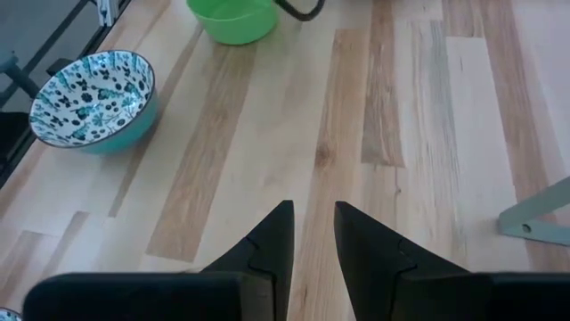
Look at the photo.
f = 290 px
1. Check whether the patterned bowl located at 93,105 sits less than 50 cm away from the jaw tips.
yes
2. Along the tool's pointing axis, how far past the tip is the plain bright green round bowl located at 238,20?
Looks like 10.5 in.
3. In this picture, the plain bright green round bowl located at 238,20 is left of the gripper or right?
The answer is left.
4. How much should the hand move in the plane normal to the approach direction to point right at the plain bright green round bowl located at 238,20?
Move 2.6 in to the left and 3.6 in up.
